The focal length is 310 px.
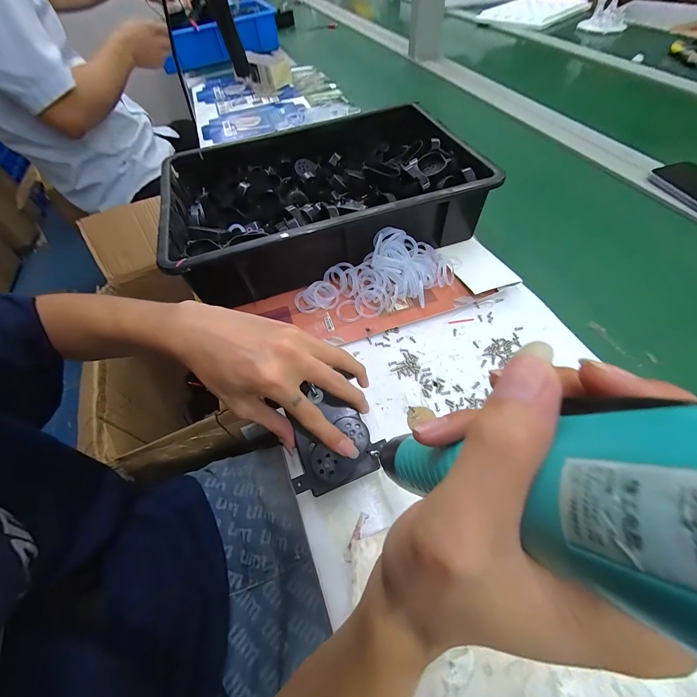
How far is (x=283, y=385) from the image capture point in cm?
21.1

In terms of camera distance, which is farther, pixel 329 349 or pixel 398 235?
pixel 398 235

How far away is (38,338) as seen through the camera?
287 millimetres

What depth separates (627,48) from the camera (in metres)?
0.938

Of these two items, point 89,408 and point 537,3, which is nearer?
point 89,408

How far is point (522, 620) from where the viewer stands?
83mm

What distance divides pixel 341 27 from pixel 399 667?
5.973ft

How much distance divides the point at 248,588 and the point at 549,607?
1.381ft

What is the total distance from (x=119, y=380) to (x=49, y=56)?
2.037ft

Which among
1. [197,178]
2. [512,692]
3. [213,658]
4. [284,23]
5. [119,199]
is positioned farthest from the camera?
[284,23]

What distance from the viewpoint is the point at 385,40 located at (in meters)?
1.225

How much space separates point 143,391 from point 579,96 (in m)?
1.630

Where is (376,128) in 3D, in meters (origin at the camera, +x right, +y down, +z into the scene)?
(0.045, -0.353, 0.496)

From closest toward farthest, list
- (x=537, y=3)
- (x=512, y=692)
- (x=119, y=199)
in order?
(x=512, y=692) < (x=119, y=199) < (x=537, y=3)

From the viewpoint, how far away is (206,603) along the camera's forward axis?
36.9cm

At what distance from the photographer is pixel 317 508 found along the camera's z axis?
0.268 m

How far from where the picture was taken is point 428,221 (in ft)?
1.265

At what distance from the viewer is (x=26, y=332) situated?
0.275 metres

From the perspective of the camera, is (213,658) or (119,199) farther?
(119,199)

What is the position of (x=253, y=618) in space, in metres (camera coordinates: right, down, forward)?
(-0.113, 0.322, 0.368)

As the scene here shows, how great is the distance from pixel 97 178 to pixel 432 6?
3.265 ft

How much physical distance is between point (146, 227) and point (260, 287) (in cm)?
53.6

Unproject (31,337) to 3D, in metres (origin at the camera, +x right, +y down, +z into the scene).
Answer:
(-0.285, -0.010, 0.279)
